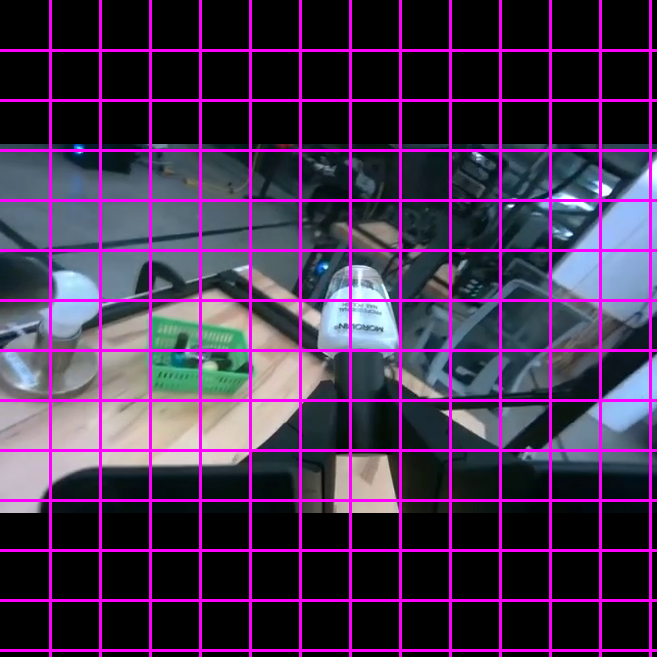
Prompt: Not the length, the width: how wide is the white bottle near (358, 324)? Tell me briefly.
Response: roughly 1.0 inches

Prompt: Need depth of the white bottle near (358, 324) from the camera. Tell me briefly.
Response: I'd estimate 4.2 inches.

